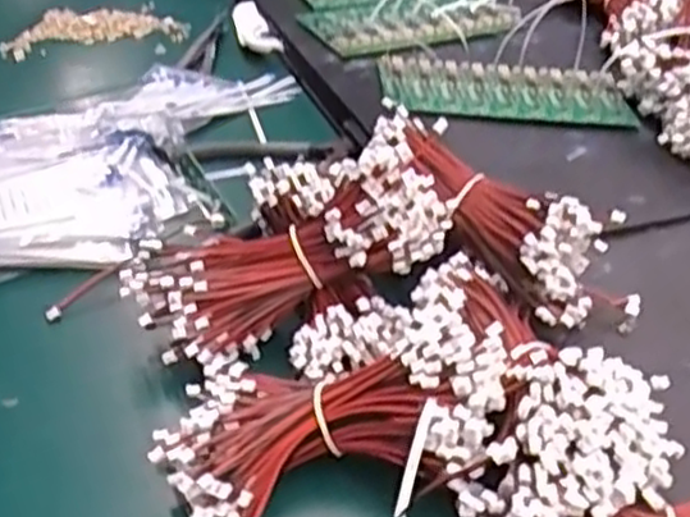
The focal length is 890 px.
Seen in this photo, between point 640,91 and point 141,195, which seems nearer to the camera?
point 141,195

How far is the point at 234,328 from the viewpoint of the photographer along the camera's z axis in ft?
1.591

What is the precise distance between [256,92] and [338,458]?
0.378m

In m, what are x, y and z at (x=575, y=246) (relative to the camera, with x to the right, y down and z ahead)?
(0.131, -0.007, 0.504)

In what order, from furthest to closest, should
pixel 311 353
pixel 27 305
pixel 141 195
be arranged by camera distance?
pixel 141 195 → pixel 27 305 → pixel 311 353

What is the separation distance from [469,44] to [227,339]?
1.213 ft

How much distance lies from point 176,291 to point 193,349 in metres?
0.034

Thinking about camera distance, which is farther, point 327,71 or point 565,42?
point 565,42

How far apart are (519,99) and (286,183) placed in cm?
24.4

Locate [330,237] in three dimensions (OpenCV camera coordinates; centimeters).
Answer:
(-0.8, -1.1, 47.4)

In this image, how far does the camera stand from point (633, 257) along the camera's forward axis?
575mm

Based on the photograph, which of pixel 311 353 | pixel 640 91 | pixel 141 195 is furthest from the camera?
pixel 640 91

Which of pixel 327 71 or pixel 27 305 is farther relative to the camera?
pixel 327 71

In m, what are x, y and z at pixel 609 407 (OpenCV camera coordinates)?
(0.118, 0.067, 0.396)

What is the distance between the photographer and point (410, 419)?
1.371 ft

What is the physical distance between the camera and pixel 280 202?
0.528 m

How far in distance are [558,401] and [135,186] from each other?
32.3 cm

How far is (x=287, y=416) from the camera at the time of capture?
43.2 centimetres

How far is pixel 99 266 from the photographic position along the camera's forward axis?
0.556 m

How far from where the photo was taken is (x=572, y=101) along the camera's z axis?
27.33 inches

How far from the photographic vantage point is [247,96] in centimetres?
72.2

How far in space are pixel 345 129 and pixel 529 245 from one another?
0.696 feet

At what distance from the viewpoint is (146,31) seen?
2.620 ft
